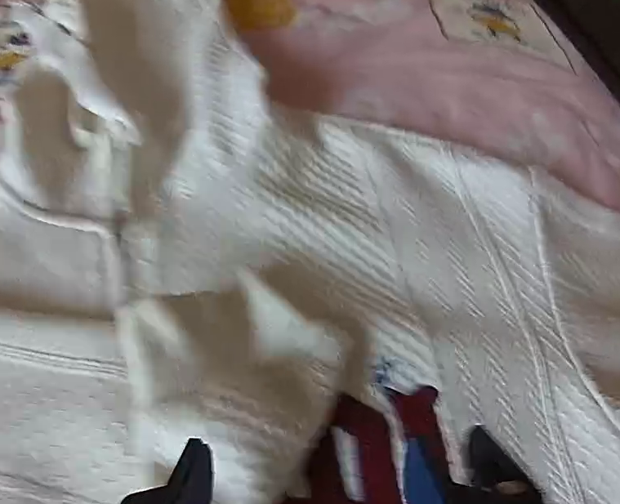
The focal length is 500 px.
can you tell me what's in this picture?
a cream-white textured garment with some dark red detailing is spread out on a pink patterned sheet, with dark gripper tips showing at the bottom edge.
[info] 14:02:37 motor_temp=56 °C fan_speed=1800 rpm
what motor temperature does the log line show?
56 °C
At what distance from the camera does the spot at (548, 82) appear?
approximately 19.4 in
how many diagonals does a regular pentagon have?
a regular pentagon has five diagonals.
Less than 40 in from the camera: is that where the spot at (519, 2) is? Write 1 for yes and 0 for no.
1
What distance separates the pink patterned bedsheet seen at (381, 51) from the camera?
approximately 18.2 in
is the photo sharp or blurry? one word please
blurry
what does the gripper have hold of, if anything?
it's hard to tell if it's holding anything, but its dark tips are right over the pale fabric.
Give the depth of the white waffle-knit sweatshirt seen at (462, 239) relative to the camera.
approximately 12.9 in
